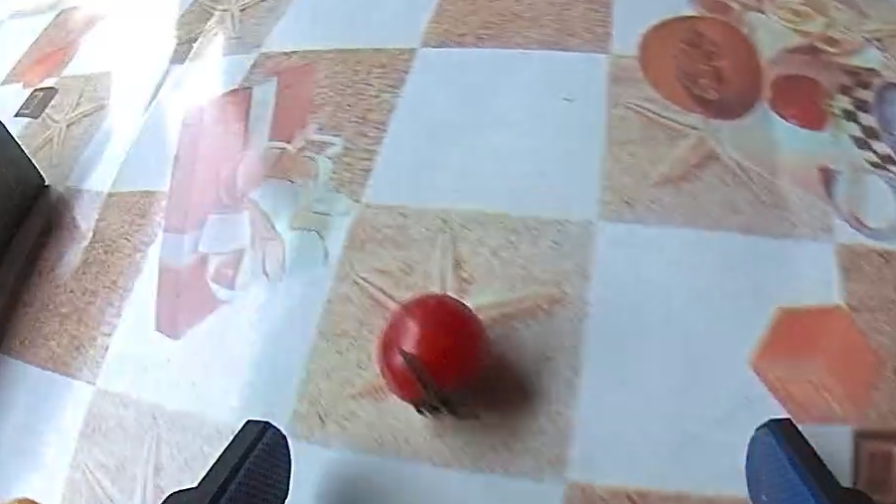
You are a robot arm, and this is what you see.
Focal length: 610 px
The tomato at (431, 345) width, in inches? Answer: 0.9 inches
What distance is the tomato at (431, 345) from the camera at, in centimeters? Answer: 11.6 centimeters
